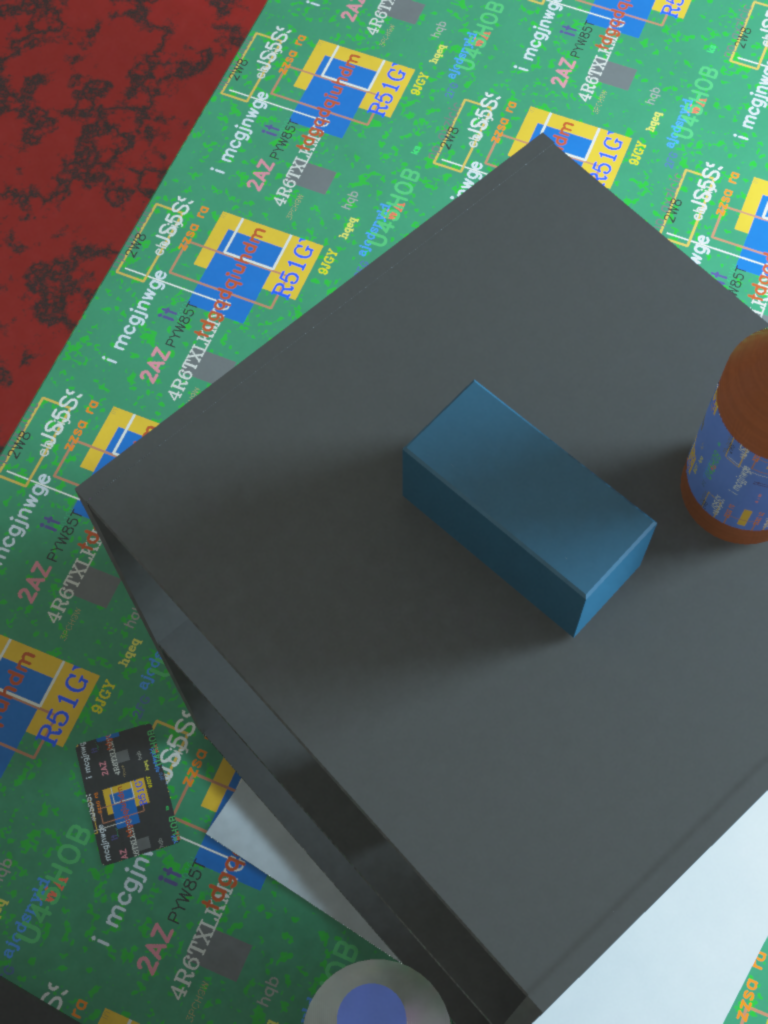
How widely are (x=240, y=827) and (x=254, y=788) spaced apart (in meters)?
0.027

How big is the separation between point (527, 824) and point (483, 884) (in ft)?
0.095

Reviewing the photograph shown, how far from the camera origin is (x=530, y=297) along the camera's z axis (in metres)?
0.647

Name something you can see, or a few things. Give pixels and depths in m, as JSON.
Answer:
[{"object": "block", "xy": [525, 507], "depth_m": 0.552}]

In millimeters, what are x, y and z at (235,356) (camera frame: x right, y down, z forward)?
(-115, -121, 1087)

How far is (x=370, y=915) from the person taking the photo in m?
0.904

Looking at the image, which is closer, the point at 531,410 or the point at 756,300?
the point at 531,410

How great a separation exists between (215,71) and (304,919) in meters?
1.476

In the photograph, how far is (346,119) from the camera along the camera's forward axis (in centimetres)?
118.0

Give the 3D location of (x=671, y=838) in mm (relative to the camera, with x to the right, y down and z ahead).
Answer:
(112, 127, 545)

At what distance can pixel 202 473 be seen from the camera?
613mm

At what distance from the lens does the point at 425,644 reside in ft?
1.900

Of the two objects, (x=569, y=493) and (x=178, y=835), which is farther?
(x=178, y=835)

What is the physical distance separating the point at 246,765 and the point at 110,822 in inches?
3.87

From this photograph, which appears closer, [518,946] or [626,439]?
[518,946]

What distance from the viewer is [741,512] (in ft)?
1.865

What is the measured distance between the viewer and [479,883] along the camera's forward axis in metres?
0.539

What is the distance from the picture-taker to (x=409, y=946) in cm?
89.6
